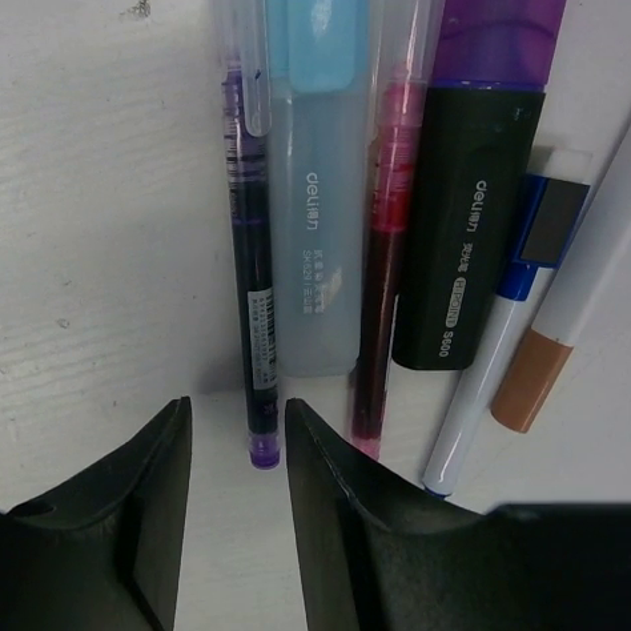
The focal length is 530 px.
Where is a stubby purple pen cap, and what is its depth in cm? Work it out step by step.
Location: (499, 37)
Edge pixels: (440, 35), (556, 42)
Apparent size = √((556 - 440)² + (42 - 35)²) = 116 px
Actual size ≈ 2.5 cm
Depth = focal length × actual size / apparent size = 530 × 2.5 / 116 = 11.4 cm
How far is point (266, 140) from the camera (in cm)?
12.6
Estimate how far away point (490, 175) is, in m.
0.125
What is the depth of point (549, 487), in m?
0.180
